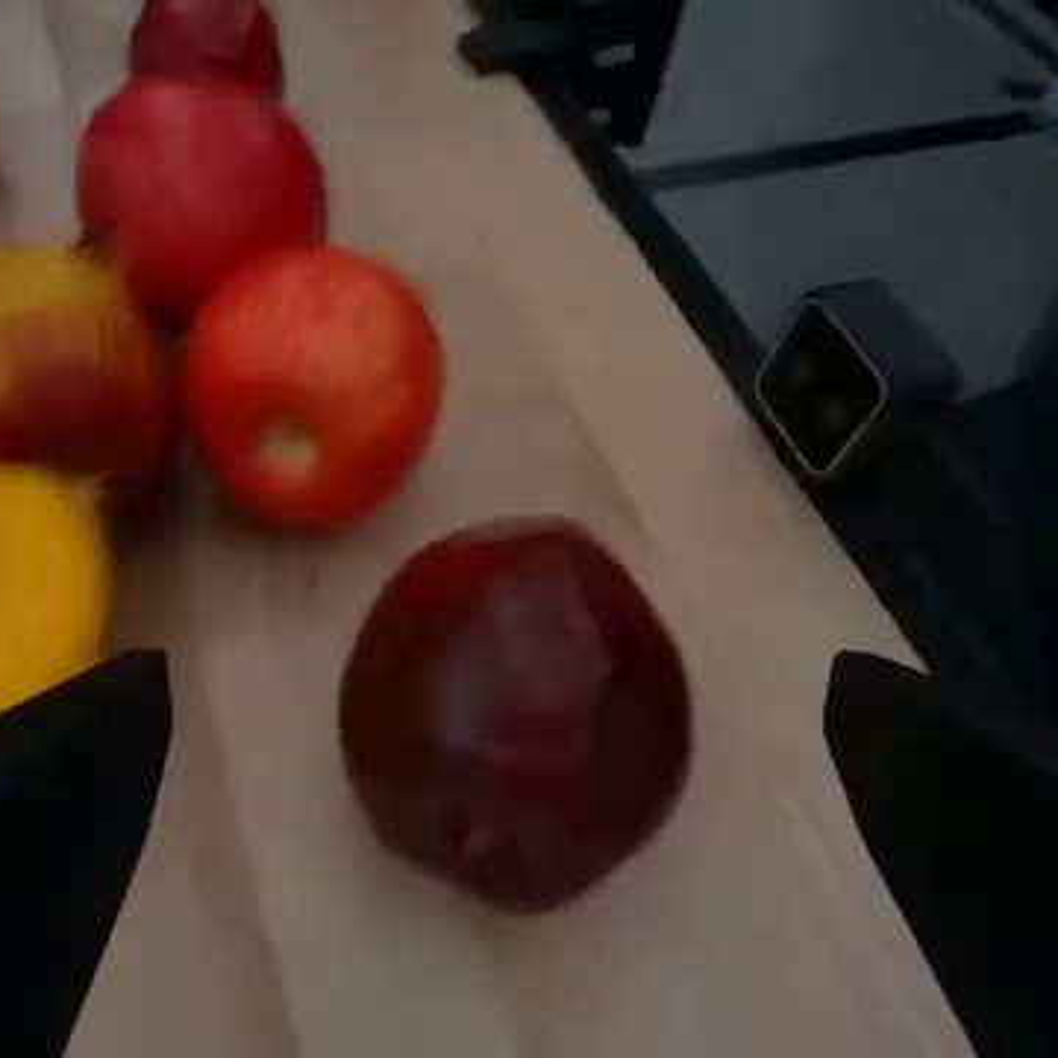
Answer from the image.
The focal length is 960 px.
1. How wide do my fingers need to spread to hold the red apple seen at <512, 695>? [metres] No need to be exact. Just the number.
0.07
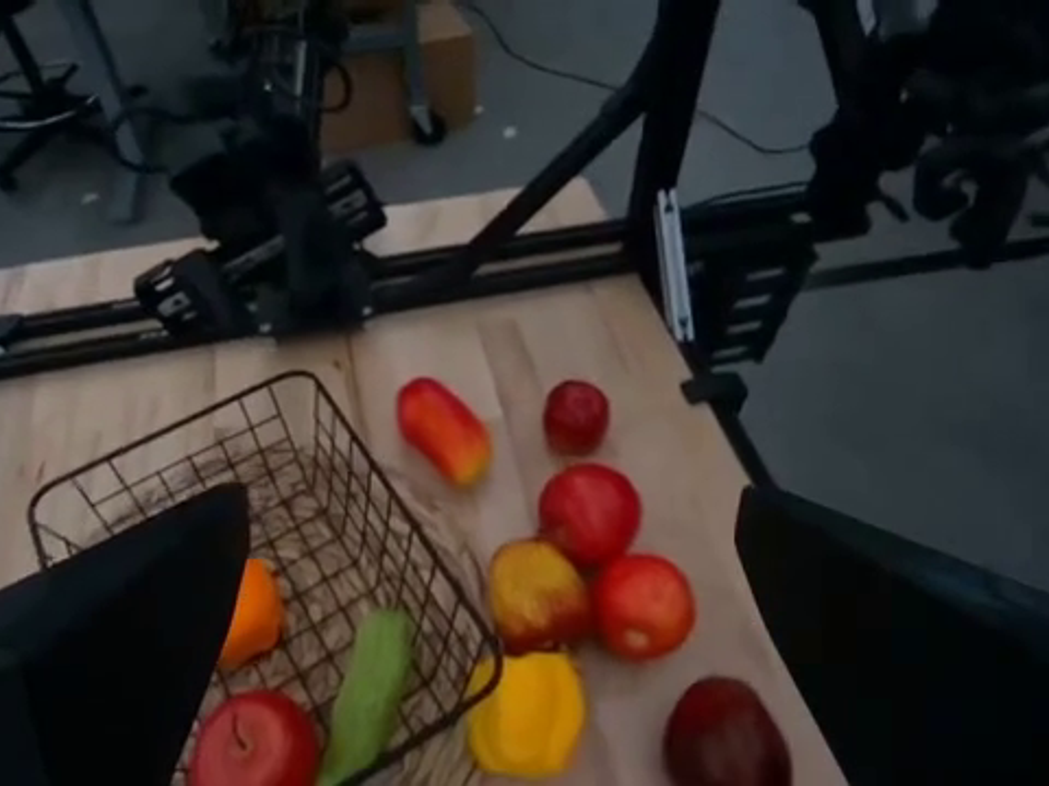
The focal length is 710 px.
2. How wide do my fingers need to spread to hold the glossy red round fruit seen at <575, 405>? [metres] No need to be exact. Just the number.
0.06
